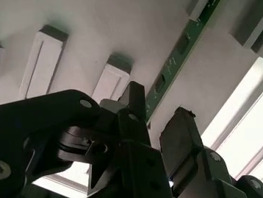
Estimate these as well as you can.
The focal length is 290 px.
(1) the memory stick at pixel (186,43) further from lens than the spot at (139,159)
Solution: Yes
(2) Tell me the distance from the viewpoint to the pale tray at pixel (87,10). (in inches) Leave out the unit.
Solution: 7.5
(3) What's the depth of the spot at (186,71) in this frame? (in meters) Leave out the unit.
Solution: 0.204
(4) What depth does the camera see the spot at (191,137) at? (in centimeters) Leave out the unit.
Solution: 13.3
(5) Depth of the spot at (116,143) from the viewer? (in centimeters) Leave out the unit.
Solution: 10.8
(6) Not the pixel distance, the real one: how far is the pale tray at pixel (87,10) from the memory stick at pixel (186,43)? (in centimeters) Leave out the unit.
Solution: 6.6
